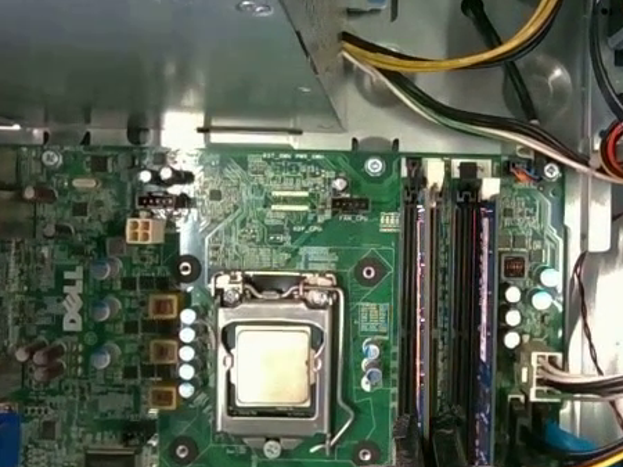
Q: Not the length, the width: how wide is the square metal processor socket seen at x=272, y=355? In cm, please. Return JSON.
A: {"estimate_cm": 3.0}
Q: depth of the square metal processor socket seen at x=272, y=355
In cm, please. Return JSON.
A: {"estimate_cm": 21.9}
